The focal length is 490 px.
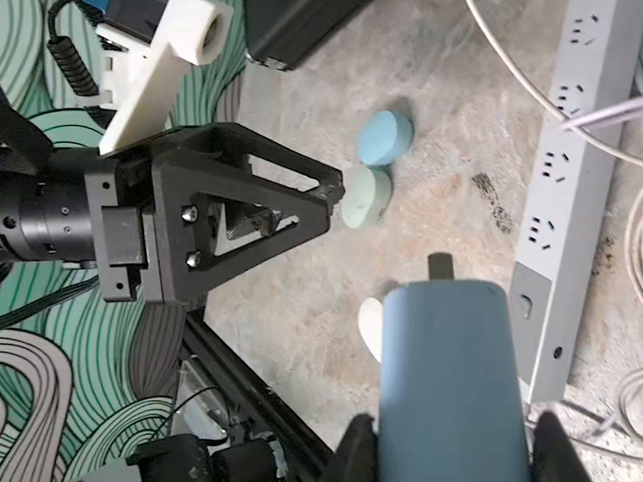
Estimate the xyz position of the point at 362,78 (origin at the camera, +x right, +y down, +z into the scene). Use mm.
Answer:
(44, -159, 507)

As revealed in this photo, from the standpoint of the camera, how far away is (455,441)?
8.4 centimetres

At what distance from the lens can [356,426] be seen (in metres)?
0.096

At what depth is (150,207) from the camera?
0.256 meters

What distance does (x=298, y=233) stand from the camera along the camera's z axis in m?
0.261

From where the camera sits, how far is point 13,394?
30.83 inches

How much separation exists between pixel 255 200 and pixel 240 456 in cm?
40.0

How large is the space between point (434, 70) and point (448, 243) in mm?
146

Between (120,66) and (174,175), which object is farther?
(120,66)

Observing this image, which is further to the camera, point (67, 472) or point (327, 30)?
point (67, 472)

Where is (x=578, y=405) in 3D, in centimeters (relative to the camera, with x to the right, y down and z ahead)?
(17.3, 10.4, 32.1)

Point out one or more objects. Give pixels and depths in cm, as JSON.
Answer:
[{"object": "light-blue adapter", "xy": [446, 372], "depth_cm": 9.0}]

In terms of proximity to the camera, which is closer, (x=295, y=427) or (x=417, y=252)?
(x=417, y=252)

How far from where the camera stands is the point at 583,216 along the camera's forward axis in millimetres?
292

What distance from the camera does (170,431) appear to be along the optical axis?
89.2 cm

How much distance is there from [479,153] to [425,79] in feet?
0.310

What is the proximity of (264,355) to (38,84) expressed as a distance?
0.411m

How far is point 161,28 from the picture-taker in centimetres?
25.5
